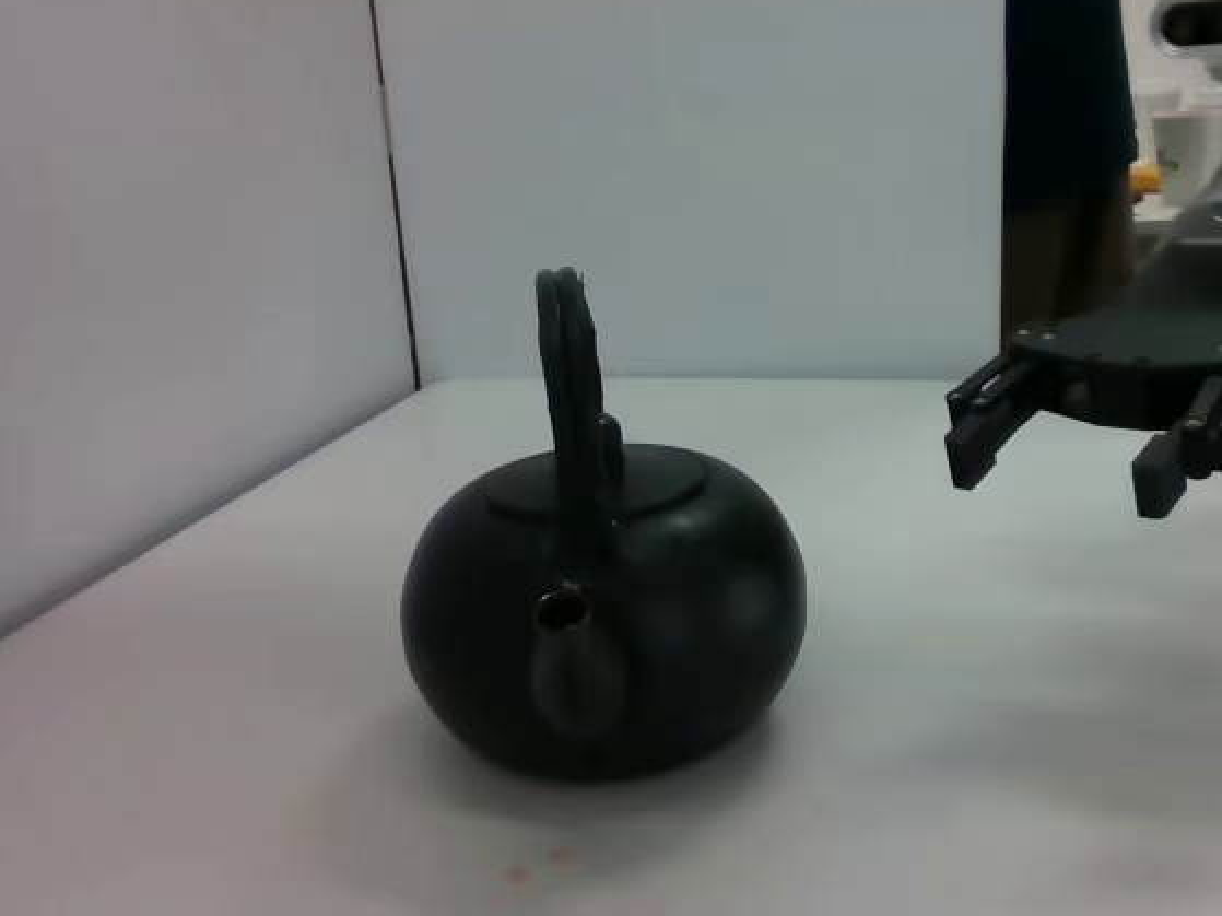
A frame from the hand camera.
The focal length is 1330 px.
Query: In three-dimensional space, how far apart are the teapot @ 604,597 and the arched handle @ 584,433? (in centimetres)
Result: About 5.6 cm apart.
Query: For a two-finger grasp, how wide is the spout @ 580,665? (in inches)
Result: 1.0 in wide.
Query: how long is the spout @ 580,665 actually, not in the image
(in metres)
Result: 0.041 m or so.
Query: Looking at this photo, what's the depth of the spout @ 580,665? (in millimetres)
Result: The depth is 359 mm.
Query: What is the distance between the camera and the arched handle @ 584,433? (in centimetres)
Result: 40.0 cm from the camera.
